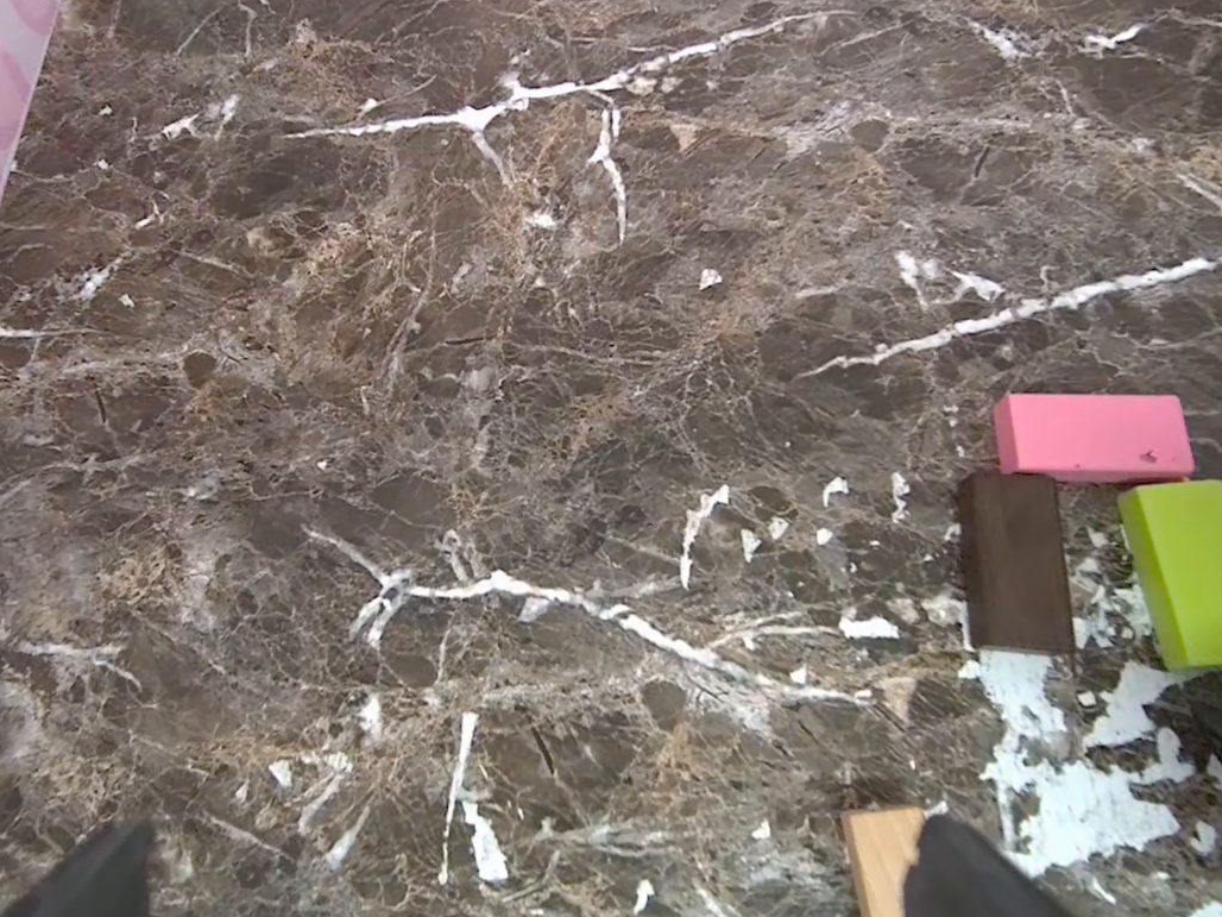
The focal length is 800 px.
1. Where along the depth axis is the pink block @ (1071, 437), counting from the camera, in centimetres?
30.1 centimeters
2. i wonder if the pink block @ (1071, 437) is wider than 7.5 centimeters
no
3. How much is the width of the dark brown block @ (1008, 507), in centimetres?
3.5 centimeters
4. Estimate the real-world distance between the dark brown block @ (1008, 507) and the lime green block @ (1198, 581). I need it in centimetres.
6.4 centimeters
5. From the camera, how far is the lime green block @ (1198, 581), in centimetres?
27.9 centimeters
